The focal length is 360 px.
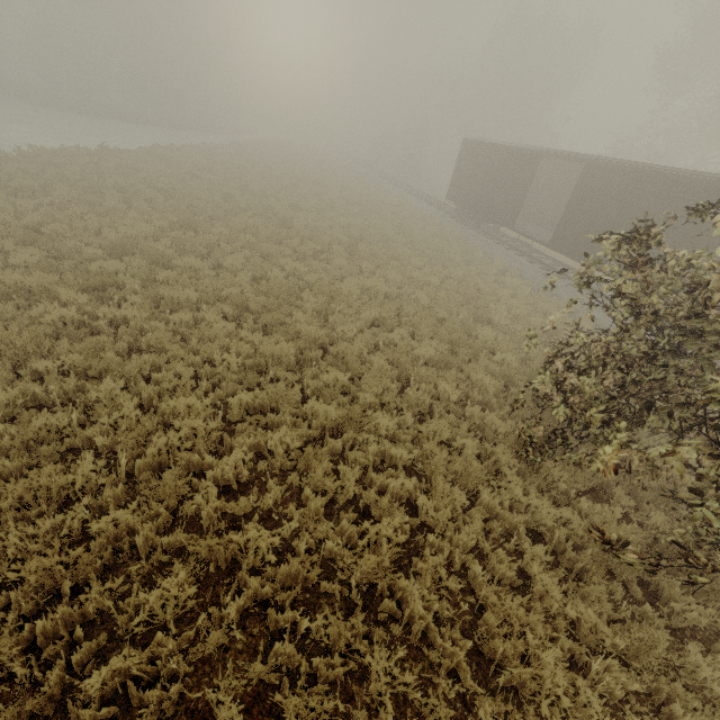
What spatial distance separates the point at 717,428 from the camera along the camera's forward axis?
387cm

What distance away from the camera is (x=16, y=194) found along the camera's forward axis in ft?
46.0

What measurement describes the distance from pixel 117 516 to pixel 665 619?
7.02m

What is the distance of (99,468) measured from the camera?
490 cm

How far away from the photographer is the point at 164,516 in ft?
14.7

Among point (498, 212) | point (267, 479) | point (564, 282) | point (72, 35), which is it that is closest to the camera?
point (267, 479)

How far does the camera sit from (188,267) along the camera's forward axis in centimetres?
1077

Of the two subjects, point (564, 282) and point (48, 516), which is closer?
point (48, 516)

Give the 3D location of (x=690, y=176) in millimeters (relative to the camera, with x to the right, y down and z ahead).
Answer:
(10533, -5868, 11484)

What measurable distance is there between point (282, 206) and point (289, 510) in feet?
55.6

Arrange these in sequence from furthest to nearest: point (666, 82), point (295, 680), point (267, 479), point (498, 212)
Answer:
point (666, 82) → point (498, 212) → point (267, 479) → point (295, 680)

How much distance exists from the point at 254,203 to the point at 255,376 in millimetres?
16092

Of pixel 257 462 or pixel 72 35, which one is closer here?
pixel 257 462

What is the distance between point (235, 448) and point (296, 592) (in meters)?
2.09

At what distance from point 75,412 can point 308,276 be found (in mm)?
7427

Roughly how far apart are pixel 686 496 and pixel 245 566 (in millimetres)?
5180

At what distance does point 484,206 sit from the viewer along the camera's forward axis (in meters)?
21.2

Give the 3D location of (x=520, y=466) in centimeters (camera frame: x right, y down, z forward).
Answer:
(287, 191, 645)

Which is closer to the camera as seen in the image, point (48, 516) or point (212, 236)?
point (48, 516)

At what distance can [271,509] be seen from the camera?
5.23 metres
